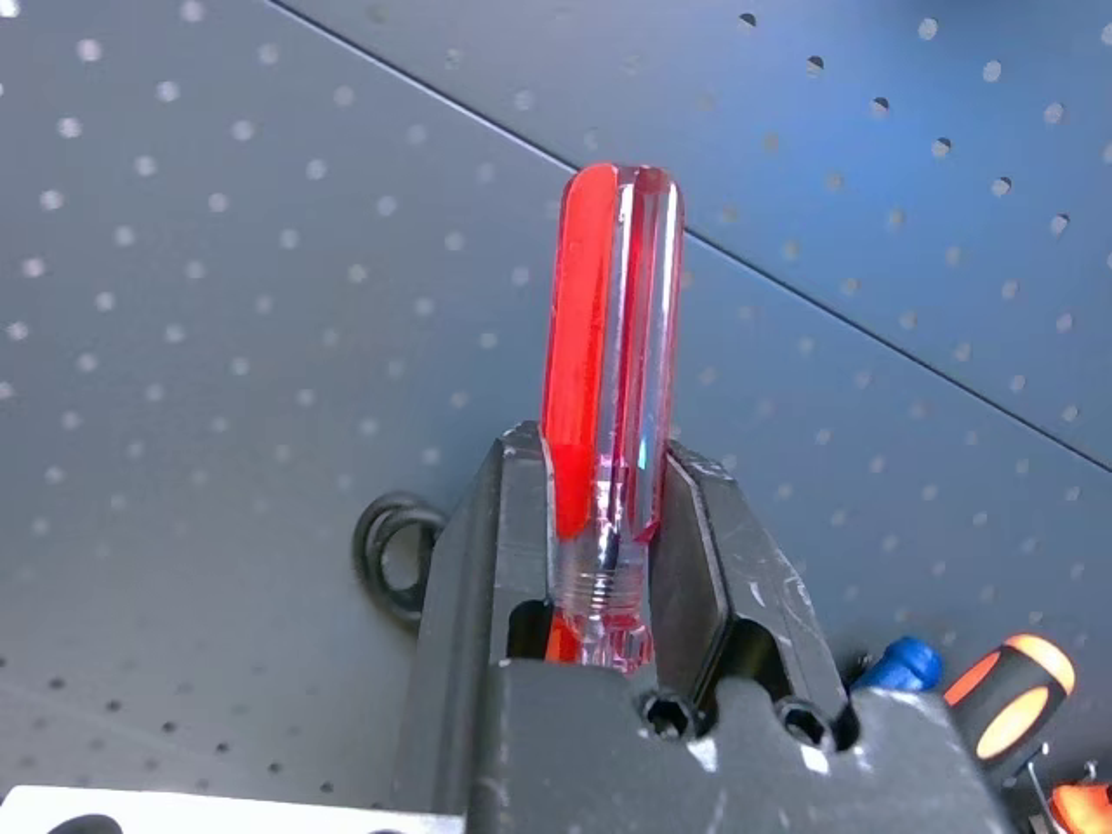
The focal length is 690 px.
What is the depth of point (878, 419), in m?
0.240
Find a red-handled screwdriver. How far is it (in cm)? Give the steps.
Position in the image: (608, 372)
Opposite edges: (542, 409), (670, 420)
Apparent size = √((670 - 542)² + (420 - 409)²) = 128 px
Physical size ≈ 2.2 cm
Distance from the camera = focal length × physical size / apparent size = 690 × 2.2 / 128 = 11.9 cm
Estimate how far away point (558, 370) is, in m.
0.120
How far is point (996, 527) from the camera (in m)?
0.254
